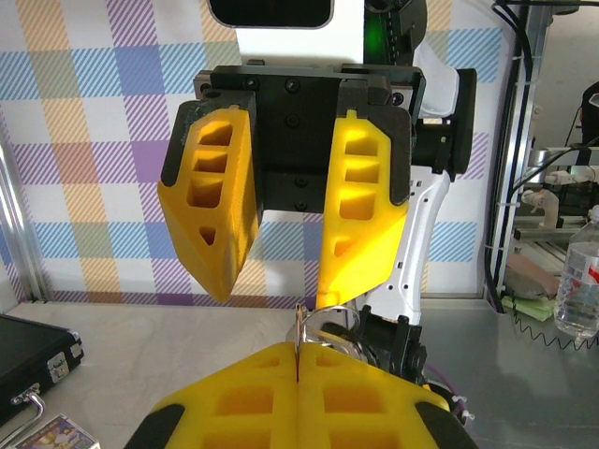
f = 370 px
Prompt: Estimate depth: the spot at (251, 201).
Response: 5.6 in

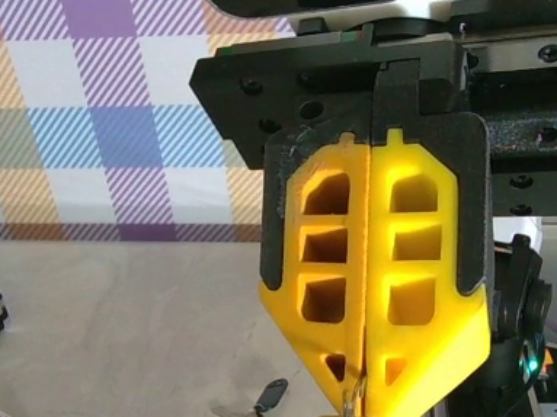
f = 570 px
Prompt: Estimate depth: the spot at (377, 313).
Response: 4.6 in

